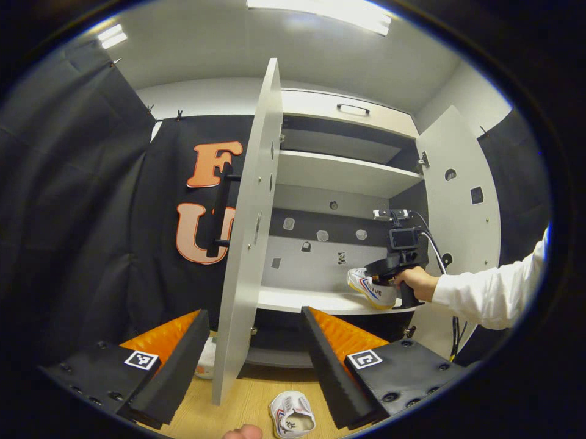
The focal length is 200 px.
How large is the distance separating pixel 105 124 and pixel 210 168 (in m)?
0.621

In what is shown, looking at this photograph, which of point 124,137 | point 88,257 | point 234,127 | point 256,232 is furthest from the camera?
point 234,127

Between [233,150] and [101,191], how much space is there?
709mm

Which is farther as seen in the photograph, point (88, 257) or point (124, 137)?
point (124, 137)

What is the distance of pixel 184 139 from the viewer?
3.090 feet

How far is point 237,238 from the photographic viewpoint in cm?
18.8

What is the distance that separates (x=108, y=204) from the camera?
539mm

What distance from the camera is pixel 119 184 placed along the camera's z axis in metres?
0.599

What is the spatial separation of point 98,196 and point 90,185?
0.070 metres

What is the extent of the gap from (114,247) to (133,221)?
177 millimetres

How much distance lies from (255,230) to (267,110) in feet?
0.657

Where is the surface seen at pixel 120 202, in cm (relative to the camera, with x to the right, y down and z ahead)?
(-74.1, -9.2, 60.3)

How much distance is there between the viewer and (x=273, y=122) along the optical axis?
0.313 meters

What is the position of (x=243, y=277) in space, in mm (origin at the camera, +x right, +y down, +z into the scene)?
(-54, 75, 206)

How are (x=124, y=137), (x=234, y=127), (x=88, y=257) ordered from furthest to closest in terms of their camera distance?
(x=234, y=127) > (x=124, y=137) > (x=88, y=257)

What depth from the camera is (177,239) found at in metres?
0.804

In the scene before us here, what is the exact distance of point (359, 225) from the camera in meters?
0.728

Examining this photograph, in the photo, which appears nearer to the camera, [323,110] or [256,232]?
[256,232]

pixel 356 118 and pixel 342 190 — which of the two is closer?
pixel 356 118

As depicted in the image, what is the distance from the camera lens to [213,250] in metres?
0.223

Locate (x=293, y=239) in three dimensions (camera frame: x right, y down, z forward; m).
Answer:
(0.005, 0.085, 0.711)

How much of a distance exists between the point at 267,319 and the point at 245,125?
1150mm

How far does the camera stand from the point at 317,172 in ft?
2.012
